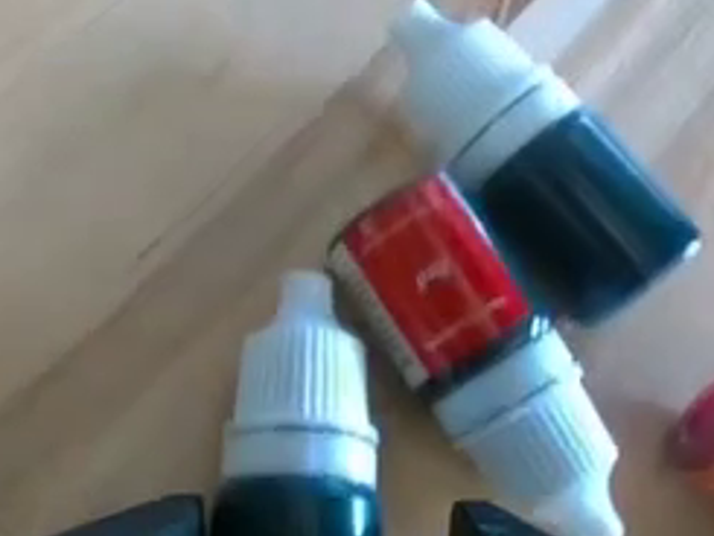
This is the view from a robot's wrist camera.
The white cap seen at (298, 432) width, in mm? 14 millimeters, roughly.
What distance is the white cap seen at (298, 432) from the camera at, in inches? It's roughly 4.0 inches from the lens.
